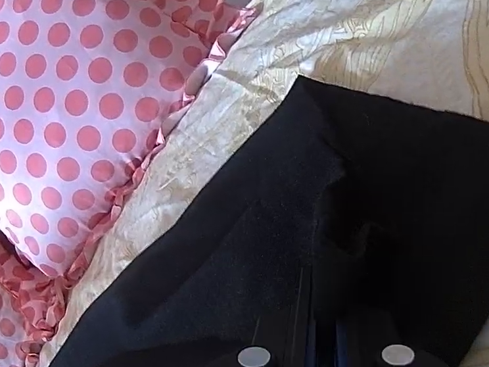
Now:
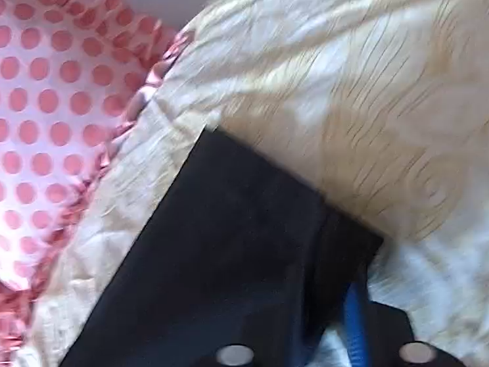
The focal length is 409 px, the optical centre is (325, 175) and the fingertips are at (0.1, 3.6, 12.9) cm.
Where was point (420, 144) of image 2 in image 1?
out of view
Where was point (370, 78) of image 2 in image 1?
out of view
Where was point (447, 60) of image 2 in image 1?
out of view
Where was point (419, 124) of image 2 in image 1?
out of view
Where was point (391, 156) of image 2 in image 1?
out of view
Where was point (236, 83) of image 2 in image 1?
[330, 33]
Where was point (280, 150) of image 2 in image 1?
[408, 85]
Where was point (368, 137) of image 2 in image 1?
out of view
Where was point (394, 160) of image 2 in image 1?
out of view
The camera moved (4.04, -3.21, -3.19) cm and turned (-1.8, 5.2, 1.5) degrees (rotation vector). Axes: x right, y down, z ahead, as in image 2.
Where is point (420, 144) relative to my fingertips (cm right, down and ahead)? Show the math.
Same point in image 1: out of view, so can't triangulate
Depth by eye ≈ 14.3 cm
Right of the camera = (x − centre x) × depth ÷ focal length = (420 − 325) × 14.3 ÷ 409 = 3.3 cm
Down from the camera = (y − centre y) × depth ÷ focal length = (144 − 175) × 14.3 ÷ 409 = -1.1 cm
Offset = (right, down, depth) − fingertips = (3.3, -1.1, 14.3) − (0.1, 3.6, 12.9) = (3.2, -4.7, 1.4) cm
Would closing now pinch that exact spot? no
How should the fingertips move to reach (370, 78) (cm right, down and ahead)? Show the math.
Same point in image 1: out of view, so can't triangulate
Depth by eye ≈ 18.3 cm
Right of the camera = (x − centre x) × depth ÷ focal length = (370 − 325) × 18.3 ÷ 409 = 2.0 cm
Down from the camera = (y − centre y) × depth ÷ focal length = (78 − 175) × 18.3 ÷ 409 = -4.3 cm
Offset = (right, down, depth) − fingertips = (2.0, -4.3, 18.3) − (0.1, 3.6, 12.9) = (1.9, -7.9, 5.4) cm
Would closing now pinch that exact spot? no
